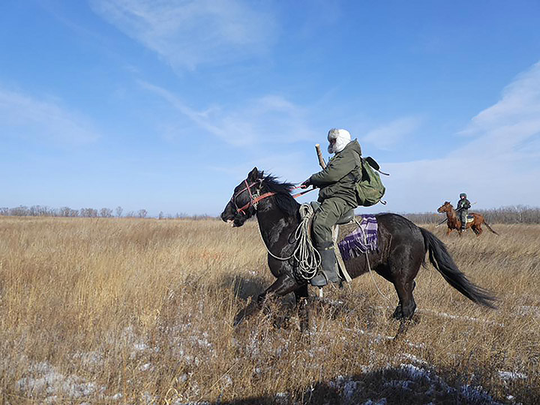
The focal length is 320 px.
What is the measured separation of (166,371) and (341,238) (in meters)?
2.68

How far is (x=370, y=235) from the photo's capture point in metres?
4.46

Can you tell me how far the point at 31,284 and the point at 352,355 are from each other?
4853 millimetres

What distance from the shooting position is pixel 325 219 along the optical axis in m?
4.24

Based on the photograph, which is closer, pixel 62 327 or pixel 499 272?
pixel 62 327

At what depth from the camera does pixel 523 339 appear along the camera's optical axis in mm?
4414

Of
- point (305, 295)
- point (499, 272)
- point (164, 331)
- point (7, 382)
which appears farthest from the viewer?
point (499, 272)

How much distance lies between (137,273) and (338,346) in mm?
3795

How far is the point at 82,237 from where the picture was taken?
1005 cm

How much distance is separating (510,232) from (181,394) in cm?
2270

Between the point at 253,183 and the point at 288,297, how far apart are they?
8.56 feet

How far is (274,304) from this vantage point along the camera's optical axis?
13.4 ft

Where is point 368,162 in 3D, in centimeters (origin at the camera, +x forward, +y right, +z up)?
(463, 143, 58)

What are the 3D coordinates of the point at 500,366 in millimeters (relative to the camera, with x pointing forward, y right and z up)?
(3623, 2614, -1857)

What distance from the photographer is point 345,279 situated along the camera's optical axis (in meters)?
4.50

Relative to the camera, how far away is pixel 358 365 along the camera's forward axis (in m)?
3.43

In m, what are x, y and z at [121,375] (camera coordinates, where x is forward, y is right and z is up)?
(2.88, -1.34, -1.55)

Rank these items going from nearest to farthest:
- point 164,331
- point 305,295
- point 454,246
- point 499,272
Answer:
point 164,331
point 305,295
point 499,272
point 454,246

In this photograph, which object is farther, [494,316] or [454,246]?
[454,246]

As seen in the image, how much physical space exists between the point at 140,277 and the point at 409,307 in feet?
14.2

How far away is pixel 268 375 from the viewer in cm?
308

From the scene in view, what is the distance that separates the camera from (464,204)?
58.8 feet

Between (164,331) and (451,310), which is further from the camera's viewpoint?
(451,310)
